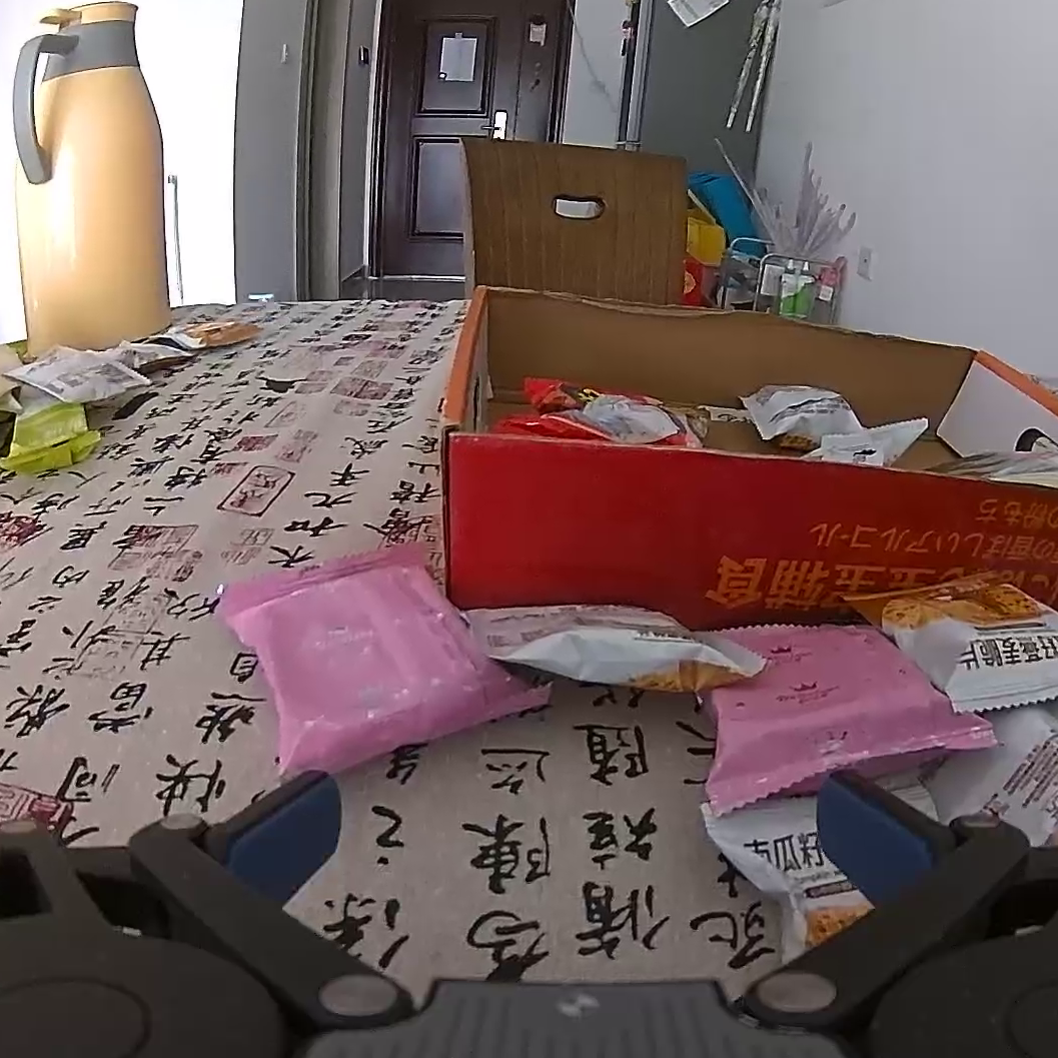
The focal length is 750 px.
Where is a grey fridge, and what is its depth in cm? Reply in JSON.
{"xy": [681, 75], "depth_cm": 246.8}
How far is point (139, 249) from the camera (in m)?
0.50
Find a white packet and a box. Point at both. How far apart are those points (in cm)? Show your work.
White packet: at (592, 644), depth: about 19.7 cm
Box: at (731, 532), depth: about 23.5 cm
Gap across the image: about 5.6 cm
Depth gap = 23.5 - 19.7 = 3.8 cm
Distance = sqrt(gap across the image^2 + depth gap^2) = sqrt(5.6^2 + 3.8^2) = 6.8 cm
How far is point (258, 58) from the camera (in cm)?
210.1
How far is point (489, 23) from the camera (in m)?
3.57
